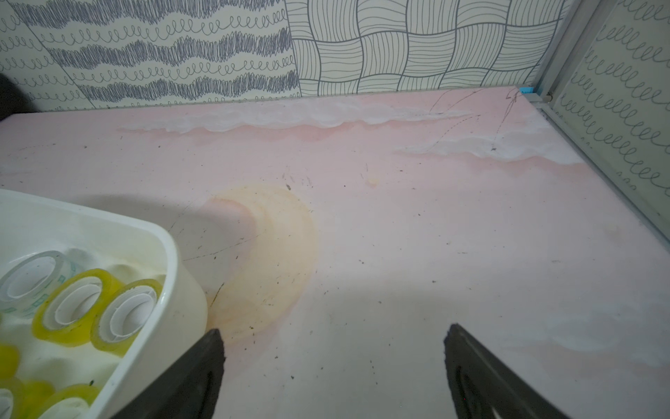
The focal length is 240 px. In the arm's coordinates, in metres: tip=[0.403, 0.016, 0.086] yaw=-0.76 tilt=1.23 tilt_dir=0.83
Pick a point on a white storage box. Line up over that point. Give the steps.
White storage box: pixel (117, 243)
Spot straight below the gripper: (340, 377)
Error right in the picture ~ -0.176 m
Error up in the picture ~ 0.079 m
Picture right, in the arm's axes = (cos(yaw), sin(yaw)) = (cos(-0.76), sin(-0.76)) = (0.725, -0.689)
Picture up, in the arm's axes = (-sin(yaw), cos(yaw)) = (0.689, 0.725)
Move = error right * picture right + error up * picture up = -0.176 * (0.725, -0.689) + 0.079 * (0.689, 0.725) = (-0.073, 0.179) m
Target = tip + move = (0.403, 0.016) + (-0.073, 0.179) = (0.330, 0.195) m
Distance to move = sqrt((-0.073)**2 + 0.179**2) = 0.193 m
Lined up before moving (within 0.02 m)? 0.193 >= 0.02, so no
